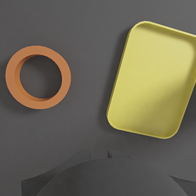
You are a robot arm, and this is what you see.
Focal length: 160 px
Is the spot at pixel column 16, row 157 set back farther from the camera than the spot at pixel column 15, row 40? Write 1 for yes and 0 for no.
1
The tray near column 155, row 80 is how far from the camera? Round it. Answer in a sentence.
I'd say 12 in.
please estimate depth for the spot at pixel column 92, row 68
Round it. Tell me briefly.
Close to 11 in.
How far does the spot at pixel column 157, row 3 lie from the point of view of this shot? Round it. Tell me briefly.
Roughly 11 in.
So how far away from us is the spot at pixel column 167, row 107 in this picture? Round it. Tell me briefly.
Looks like 12 in.
